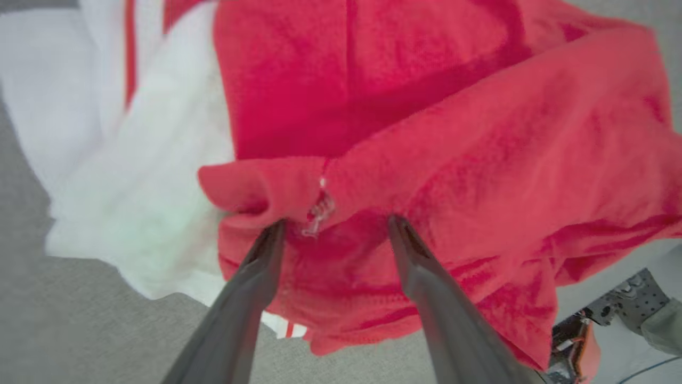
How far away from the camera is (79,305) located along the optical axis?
0.483 ft

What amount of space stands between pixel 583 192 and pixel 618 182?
0.026 m

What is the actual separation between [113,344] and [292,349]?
10.9 centimetres

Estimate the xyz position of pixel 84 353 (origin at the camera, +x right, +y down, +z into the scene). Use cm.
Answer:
(-15.9, 10.5, 15.3)

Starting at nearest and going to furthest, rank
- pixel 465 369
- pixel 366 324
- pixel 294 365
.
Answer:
pixel 465 369
pixel 366 324
pixel 294 365

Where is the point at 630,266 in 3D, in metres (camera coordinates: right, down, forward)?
(0.224, 0.062, 0.189)

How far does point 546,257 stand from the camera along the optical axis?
0.161m

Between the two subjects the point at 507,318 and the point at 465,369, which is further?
the point at 507,318

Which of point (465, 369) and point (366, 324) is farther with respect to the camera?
point (366, 324)

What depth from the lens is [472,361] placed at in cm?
5.5

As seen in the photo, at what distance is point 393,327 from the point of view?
0.446 feet

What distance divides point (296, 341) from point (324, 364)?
2.9 centimetres

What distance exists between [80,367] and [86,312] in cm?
4.4

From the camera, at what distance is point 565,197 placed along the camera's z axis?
138 millimetres

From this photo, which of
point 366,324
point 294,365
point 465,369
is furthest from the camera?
point 294,365

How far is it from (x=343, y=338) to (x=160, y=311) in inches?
4.25

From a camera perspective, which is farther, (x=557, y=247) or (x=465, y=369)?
(x=557, y=247)

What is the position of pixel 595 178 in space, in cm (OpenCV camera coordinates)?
(14.1, -0.4, 13.9)

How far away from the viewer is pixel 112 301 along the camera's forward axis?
148 mm

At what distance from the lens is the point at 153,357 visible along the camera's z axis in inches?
6.17

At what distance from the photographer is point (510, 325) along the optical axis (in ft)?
0.517

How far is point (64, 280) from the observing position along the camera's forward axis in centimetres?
14.4

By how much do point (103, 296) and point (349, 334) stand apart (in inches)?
5.65
